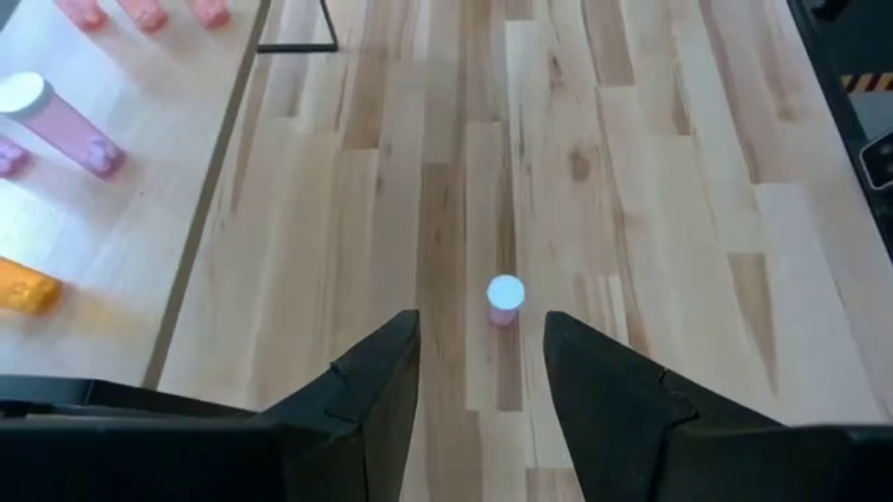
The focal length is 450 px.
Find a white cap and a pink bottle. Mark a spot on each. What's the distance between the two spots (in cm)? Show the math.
White cap: at (507, 287), depth ≈ 32.8 cm
Pink bottle: at (57, 131), depth ≈ 33.9 cm
Gap across the image ≈ 35.8 cm
Depth gap = 33.9 - 32.8 = 1.1 cm
Distance = √(gap across the image² + depth gap²) = √(35.8² + 1.1²) = 35.8 cm
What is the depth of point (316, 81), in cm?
49.0
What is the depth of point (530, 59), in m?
0.485
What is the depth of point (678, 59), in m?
0.475
